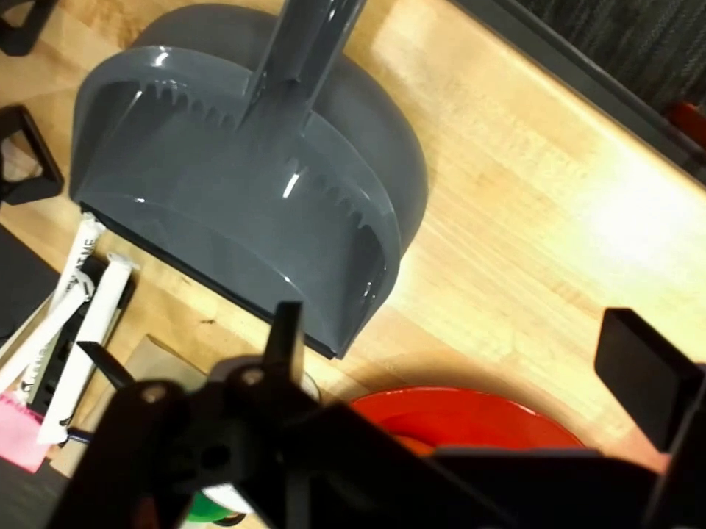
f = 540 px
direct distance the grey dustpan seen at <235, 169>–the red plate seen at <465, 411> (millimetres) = 243
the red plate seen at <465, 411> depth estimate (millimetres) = 407
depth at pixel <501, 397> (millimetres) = 387
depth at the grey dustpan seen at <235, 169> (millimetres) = 357
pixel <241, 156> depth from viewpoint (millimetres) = 351
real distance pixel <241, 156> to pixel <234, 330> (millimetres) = 154
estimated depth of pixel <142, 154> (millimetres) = 363
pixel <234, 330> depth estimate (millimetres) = 439
